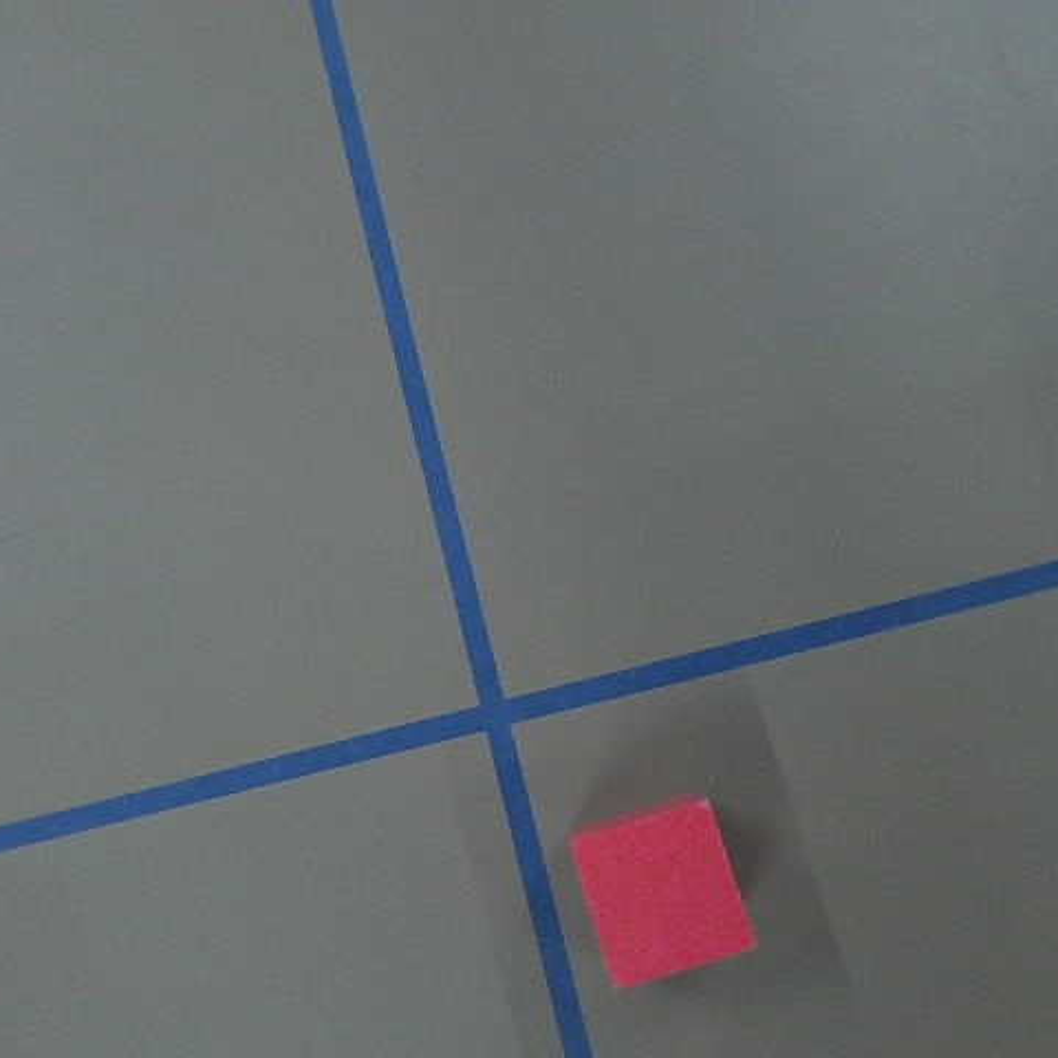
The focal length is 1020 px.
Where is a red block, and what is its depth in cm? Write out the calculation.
Pixel: (657, 871)
Endpoints: (637, 814), (685, 967)
Size in pixels = sqrt((685 - 637)^2 + (967 - 814)^2) = 160 px
Actual size: about 5.1 cm
Depth = focal length * actual size / size in pixels = 1020 * 5.1 / 160 = 32.5 cm
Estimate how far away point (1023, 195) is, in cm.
42.6
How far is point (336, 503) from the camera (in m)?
0.430
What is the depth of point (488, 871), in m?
0.398
